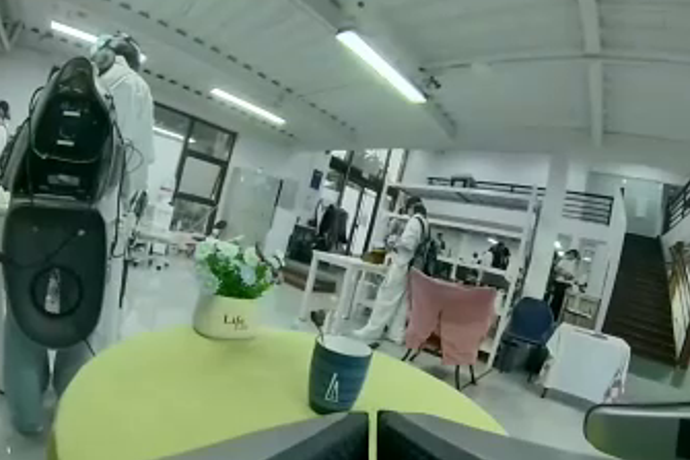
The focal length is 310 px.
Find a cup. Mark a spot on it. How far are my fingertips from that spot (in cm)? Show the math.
Where the fingertips would meet: at (391, 406), depth ≈ 11.0 cm
Cup: at (336, 376), depth ≈ 37.9 cm
Forward = object depth − fingertip depth = 37.9 − 11.0 = 26.9 cm
Right of the fingertips ≈ -5.0 cm
Down from the fingertips ≈ 8.9 cm
Straight-line distance = √(forward² + right² + down²) = √(26.9² + (-5.0)² + 8.9²) = 28.8 cm
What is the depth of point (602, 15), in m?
1.60
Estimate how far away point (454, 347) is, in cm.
215.7
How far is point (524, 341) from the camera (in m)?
3.12
